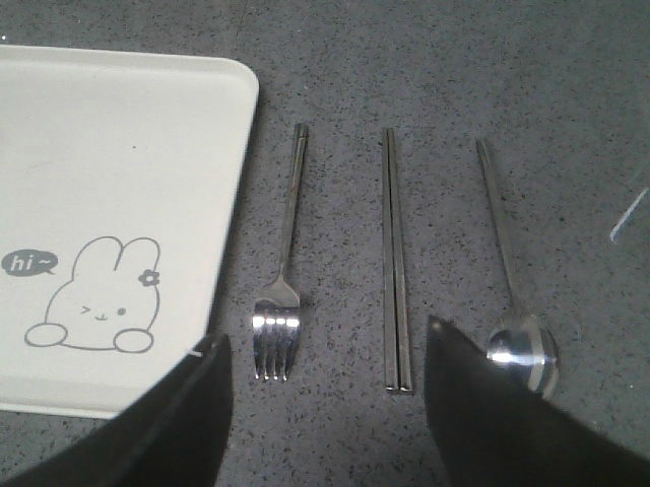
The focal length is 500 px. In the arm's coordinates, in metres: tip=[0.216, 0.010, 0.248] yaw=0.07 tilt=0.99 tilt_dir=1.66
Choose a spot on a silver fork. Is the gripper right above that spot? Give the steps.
Silver fork: at (276, 319)
Where the gripper would land: (344, 484)
Offset right in the picture ≈ -0.034 m
Offset up in the picture ≈ 0.081 m
Picture right, in the arm's axes = (cos(yaw), sin(yaw)) = (cos(0.07), sin(0.07)) = (0.998, 0.070)
Picture up, in the arm's axes = (-sin(yaw), cos(yaw)) = (-0.070, 0.998)
Move = offset right × picture right + offset up × picture up = -0.034 × (0.998, 0.070) + 0.081 × (-0.070, 0.998) = (-0.040, 0.078) m
New position = tip + move = (0.216, 0.010) + (-0.040, 0.078) = (0.176, 0.088) m
Length of the move = √((-0.040)² + 0.078²) = 0.088 m
Lined up (within 0.02 m)? 0.088 ≥ 0.02, so no
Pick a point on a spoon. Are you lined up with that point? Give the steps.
Spoon: at (522, 347)
Where the gripper would land: (344, 484)
Offset right in the picture ≈ 0.096 m
Offset up in the picture ≈ 0.064 m
Picture right, in the arm's axes = (cos(yaw), sin(yaw)) = (cos(0.07), sin(0.07)) = (0.998, 0.070)
Picture up, in the arm's axes = (-sin(yaw), cos(yaw)) = (-0.070, 0.998)
Move = offset right × picture right + offset up × picture up = 0.096 × (0.998, 0.070) + 0.064 × (-0.070, 0.998) = (0.091, 0.071) m
New position = tip + move = (0.216, 0.010) + (0.091, 0.071) = (0.307, 0.081) m
Length of the move = √(0.091² + 0.071²) = 0.115 m
Lined up (within 0.02 m)? 0.115 ≥ 0.02, so no
